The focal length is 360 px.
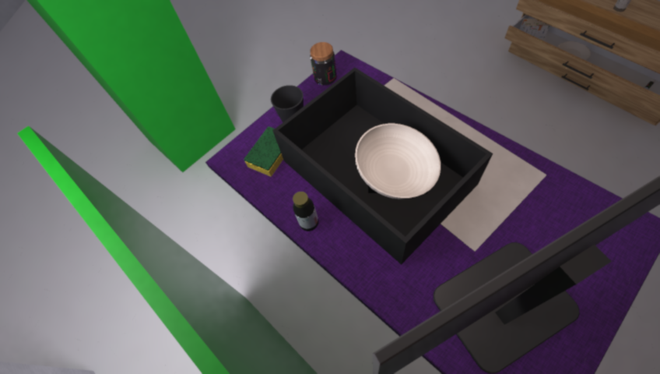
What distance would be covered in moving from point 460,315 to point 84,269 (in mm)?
2022

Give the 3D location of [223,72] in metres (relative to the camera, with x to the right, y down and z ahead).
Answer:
(-0.701, -0.752, 2.375)

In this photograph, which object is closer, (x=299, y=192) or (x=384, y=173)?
(x=299, y=192)

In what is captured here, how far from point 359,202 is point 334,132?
29.9 cm

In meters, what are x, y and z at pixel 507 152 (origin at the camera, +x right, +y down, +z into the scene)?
(0.416, -0.081, 0.845)

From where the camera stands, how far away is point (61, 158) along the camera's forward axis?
1.944ft

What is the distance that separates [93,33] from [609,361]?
2.242 metres

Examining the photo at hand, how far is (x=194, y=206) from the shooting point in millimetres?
1876

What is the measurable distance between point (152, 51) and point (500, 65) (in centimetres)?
188.0

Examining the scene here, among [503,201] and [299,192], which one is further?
[503,201]

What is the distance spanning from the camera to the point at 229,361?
414 mm

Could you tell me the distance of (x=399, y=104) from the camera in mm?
817

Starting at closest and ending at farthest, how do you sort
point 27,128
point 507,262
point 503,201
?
1. point 27,128
2. point 507,262
3. point 503,201

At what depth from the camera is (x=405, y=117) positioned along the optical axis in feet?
2.732

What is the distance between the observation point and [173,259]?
704 millimetres

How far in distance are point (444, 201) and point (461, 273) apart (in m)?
0.155

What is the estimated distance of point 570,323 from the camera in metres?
0.644

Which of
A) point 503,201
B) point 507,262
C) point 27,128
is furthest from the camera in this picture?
point 503,201

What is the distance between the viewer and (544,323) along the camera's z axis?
64.7 cm

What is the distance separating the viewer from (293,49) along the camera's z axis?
2.421 metres

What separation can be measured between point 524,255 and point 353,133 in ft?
1.544

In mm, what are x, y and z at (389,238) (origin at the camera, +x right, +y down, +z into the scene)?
(113, 98, 684)
